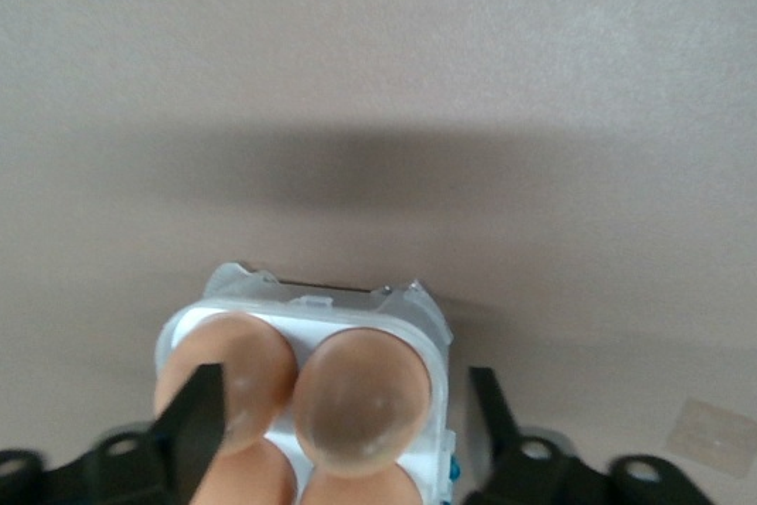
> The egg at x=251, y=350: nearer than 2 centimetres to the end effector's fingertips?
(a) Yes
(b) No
b
